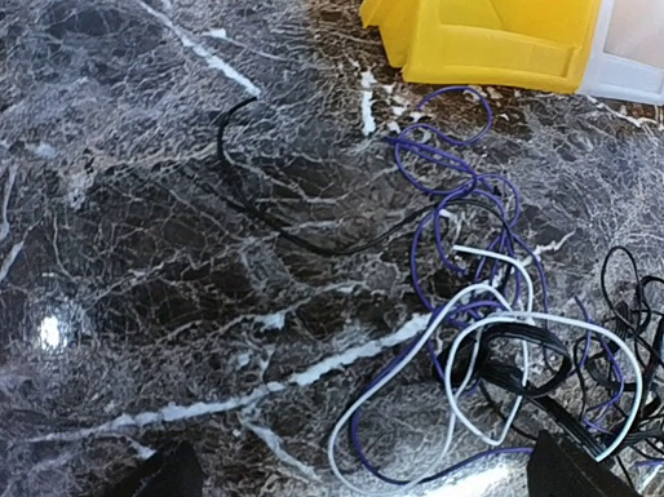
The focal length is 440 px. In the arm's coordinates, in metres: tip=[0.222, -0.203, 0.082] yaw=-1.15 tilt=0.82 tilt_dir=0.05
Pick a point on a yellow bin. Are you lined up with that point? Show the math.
Yellow bin: pixel (474, 1)
Spot straight below the gripper: (296, 434)
Gap right in the image ~ 0.109 m
Gap up in the image ~ 0.254 m
Image right, in the arm's axes = (cos(yaw), sin(yaw)) = (cos(-1.15), sin(-1.15)) = (0.408, -0.913)
Image up, in the arm's axes = (-sin(yaw), cos(yaw)) = (0.913, 0.408)
Move = gap right * image right + gap up * image up = 0.109 * (0.408, -0.913) + 0.254 * (0.913, 0.408) = (0.276, 0.004) m
New position = tip + move = (0.222, -0.203) + (0.276, 0.004) = (0.498, -0.199) m
Length of the move = sqrt(0.276**2 + 0.004**2) = 0.276 m
Lined up (within 0.02 m)? 0.276 >= 0.02, so no
